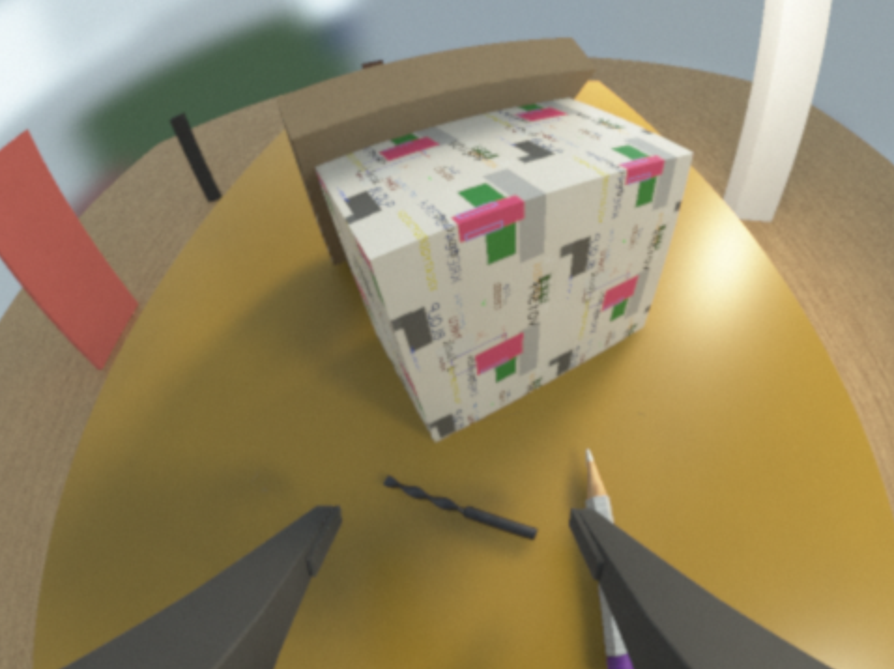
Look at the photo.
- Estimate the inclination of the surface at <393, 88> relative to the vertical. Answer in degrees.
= 53
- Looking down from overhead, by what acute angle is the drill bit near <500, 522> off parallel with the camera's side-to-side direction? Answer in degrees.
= 24
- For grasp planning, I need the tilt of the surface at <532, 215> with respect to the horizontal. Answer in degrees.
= 90
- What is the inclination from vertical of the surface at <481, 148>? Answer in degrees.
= 90
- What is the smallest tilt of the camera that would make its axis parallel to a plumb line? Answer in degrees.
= 41
